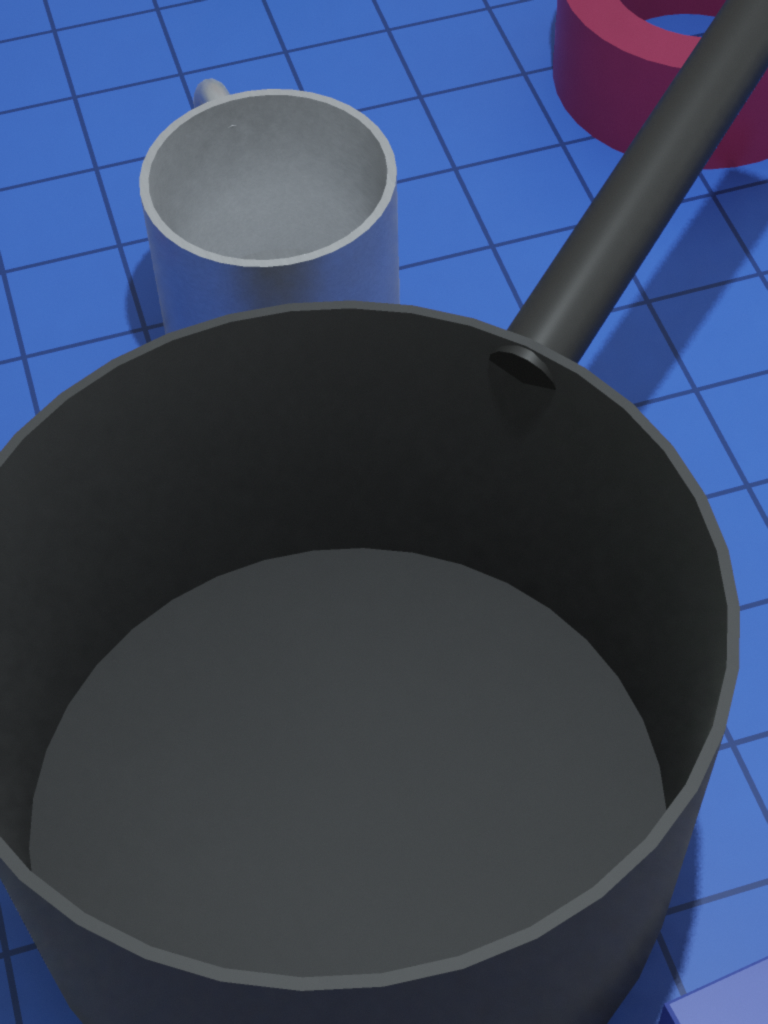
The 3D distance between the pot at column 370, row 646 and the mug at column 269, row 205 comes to 18cm.
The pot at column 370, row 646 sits 56cm from the camera.
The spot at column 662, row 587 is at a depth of 49cm.
